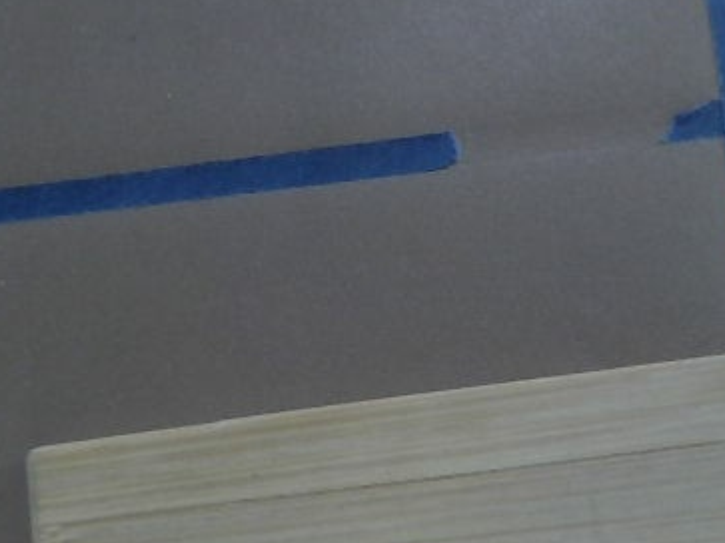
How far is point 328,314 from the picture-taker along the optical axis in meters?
0.24

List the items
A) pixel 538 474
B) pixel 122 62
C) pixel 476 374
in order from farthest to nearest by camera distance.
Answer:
pixel 122 62 → pixel 476 374 → pixel 538 474

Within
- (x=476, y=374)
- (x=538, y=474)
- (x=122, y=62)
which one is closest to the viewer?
(x=538, y=474)

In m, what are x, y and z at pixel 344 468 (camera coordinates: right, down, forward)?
(-0.004, 0.047, 0.220)

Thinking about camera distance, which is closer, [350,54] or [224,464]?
[224,464]

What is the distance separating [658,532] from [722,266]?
7.0 centimetres

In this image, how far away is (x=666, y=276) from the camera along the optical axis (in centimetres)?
24.0

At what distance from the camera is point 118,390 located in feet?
0.80

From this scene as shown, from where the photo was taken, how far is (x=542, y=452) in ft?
0.71

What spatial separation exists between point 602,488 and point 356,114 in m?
0.12

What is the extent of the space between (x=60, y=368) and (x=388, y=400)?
0.09m

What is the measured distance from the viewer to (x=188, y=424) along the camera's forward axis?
0.791 ft

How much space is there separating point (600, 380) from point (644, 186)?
56 millimetres

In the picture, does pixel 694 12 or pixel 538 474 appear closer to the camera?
pixel 538 474

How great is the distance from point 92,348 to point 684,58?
0.571 feet

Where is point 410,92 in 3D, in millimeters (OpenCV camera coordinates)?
(13, -48, 253)

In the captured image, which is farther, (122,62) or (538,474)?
(122,62)

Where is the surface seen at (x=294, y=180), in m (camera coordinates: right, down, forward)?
(-0.019, -0.025, 0.252)

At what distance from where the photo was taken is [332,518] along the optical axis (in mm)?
218

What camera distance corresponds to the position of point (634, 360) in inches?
9.32

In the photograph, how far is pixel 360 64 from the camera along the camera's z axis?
0.26 m

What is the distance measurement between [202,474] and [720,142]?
15.6 cm

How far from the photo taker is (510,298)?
24.2 cm
